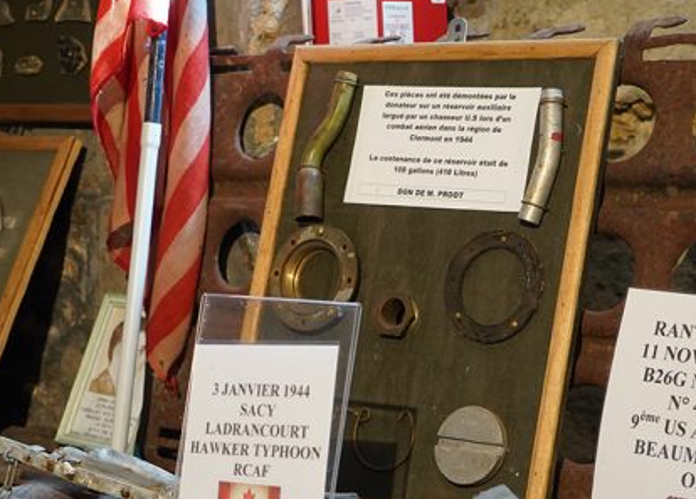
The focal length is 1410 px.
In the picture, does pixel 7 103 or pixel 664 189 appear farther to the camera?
pixel 7 103

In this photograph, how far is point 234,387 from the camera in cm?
164

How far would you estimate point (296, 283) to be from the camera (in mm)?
2002

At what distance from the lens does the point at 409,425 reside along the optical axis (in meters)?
1.86

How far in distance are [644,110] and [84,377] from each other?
1.06 metres

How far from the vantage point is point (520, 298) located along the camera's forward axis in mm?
1819

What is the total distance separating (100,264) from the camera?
2.56 m

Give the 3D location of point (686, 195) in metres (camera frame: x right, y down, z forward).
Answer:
(0.45, -0.07, 1.84)

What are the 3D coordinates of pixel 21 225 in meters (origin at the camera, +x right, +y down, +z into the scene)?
(-0.56, -0.04, 2.49)

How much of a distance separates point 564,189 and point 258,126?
0.80m

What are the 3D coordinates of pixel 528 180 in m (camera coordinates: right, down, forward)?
(0.24, -0.09, 1.84)

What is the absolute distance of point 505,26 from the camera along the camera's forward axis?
2.66 meters

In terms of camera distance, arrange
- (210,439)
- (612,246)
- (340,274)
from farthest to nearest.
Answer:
1. (612,246)
2. (340,274)
3. (210,439)

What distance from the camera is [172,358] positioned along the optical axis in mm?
2253

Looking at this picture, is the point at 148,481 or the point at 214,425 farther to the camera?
the point at 148,481

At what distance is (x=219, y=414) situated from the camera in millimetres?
1639

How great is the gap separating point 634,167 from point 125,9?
2.78ft

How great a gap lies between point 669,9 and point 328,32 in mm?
595

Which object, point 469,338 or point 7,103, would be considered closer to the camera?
point 469,338

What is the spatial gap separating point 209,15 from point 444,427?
918 millimetres

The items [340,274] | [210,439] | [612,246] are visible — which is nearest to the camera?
[210,439]

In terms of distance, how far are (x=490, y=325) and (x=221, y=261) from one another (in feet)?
2.01

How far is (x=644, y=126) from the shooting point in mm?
2365
